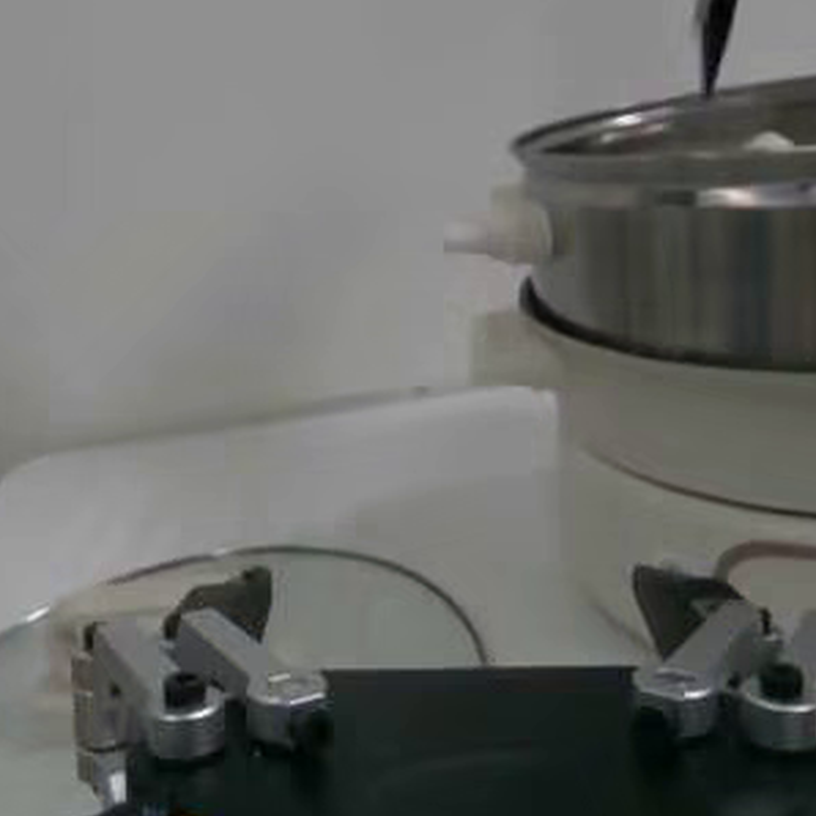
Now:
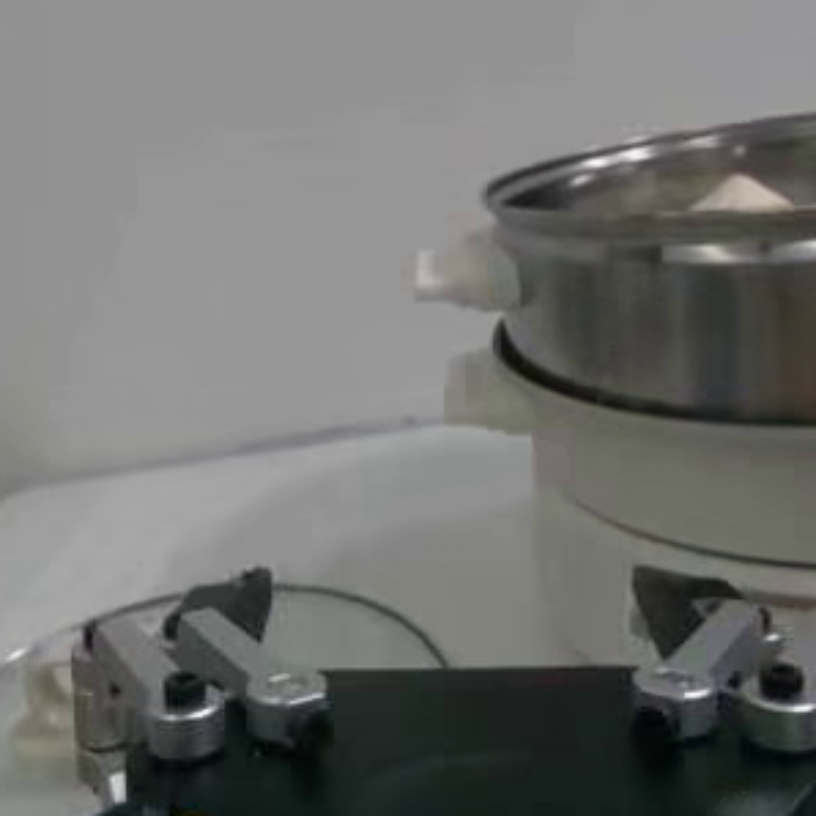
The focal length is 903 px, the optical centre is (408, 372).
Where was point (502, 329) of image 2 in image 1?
[529, 287]
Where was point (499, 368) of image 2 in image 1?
[527, 322]
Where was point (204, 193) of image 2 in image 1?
[219, 157]
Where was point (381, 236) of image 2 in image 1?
[398, 202]
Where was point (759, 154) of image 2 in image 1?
[793, 113]
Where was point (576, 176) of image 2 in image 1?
[606, 133]
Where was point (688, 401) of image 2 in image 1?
[724, 348]
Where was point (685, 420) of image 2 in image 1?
[722, 369]
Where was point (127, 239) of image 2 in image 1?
[141, 204]
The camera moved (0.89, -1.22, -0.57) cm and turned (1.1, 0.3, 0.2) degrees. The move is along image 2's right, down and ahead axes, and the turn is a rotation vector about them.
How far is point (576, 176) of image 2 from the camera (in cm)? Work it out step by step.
In image 1: (606, 133)
Lens distortion: small
Without the rotation = (606, 133) rotated by (-1.1, -0.3, -0.2) degrees = (599, 151)
Parallax in y = 151 - 176 = -25 px
Pixels from centre = 151 - 372 = -221 px
Depth = (focal length · move down - pixels from centre · move ahead) / parallax = (903 · (-1.22) - (-221) · (-0.57)) / (-25) = (-1101.66 - 125.97) / (-25) = -1227.63 / (-25) = 49.1 cm
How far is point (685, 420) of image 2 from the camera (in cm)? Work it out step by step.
In image 1: (722, 369)
Lens distortion: small
Without the rotation = (722, 369) rotated by (-1.1, -0.3, -0.2) degrees = (717, 385)
Parallax in y = 385 - 420 = -35 px
Pixels from centre = 385 - 372 = 13 px
Depth = (focal length · move down - pixels from centre · move ahead) / parallax = (903 · (-1.22) - 13 · (-0.57)) / (-35) = (-1101.66 - (-7.41)) / (-35) = -1094.25 / (-35) = 31.3 cm
